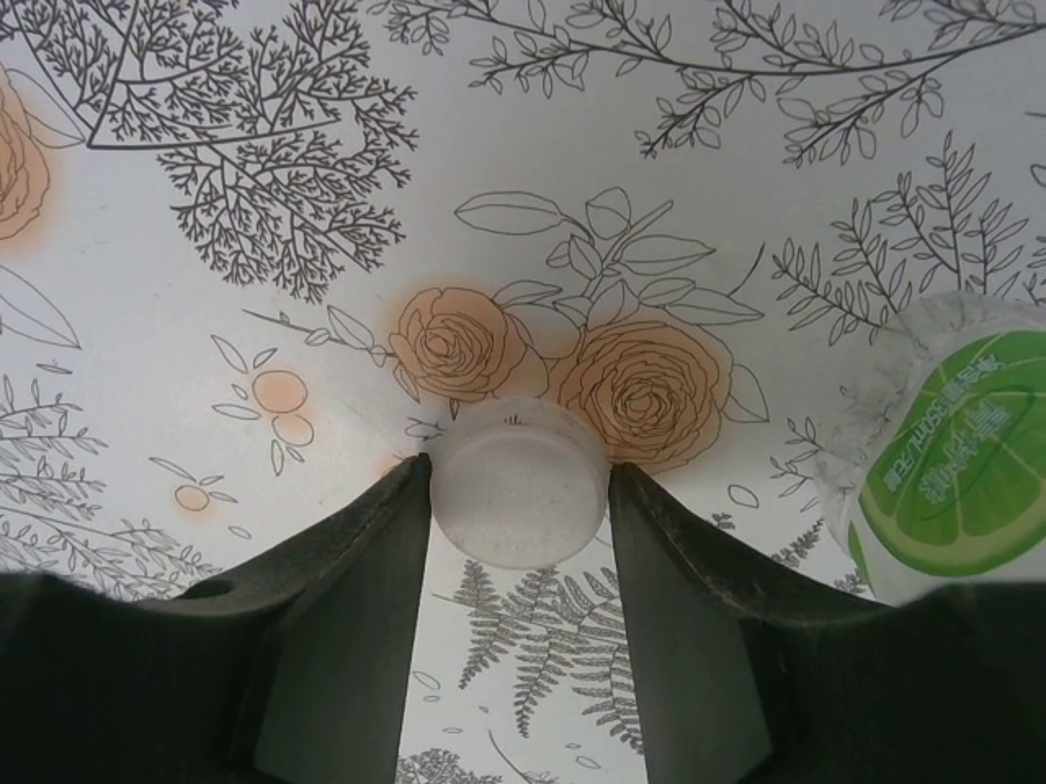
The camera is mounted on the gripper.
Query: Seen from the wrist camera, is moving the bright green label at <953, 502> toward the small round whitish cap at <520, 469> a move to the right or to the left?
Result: left
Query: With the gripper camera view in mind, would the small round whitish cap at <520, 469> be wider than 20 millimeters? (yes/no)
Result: yes
